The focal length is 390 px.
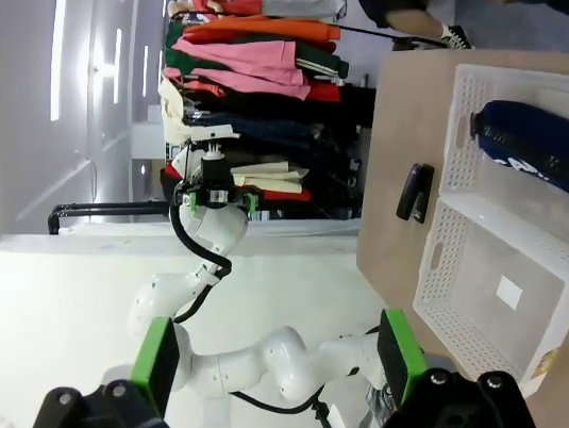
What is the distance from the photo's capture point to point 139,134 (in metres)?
5.62

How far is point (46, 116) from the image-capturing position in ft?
8.52

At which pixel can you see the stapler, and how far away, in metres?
[416, 194], 0.735 metres

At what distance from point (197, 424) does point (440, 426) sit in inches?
104.84

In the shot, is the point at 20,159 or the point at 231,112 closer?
the point at 231,112

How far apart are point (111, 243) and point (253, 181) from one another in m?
0.90

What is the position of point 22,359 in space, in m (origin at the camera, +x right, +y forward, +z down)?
(-1.655, 1.932, 0.932)

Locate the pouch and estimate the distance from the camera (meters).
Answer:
(541,146), 0.359 meters

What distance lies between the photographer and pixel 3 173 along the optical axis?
2.02m

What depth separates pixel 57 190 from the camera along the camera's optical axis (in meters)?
2.99

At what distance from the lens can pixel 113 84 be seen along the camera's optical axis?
4405 mm

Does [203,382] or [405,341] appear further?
[203,382]

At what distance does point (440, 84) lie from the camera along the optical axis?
2.219 feet

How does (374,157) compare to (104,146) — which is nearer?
(374,157)

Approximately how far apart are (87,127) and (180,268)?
2.58m

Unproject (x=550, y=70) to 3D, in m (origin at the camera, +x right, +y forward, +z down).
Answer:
(0.364, 0.412, -0.193)

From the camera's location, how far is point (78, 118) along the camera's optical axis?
3.35 m

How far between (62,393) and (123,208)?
229.8 cm

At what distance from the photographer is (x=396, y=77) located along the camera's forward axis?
846 millimetres
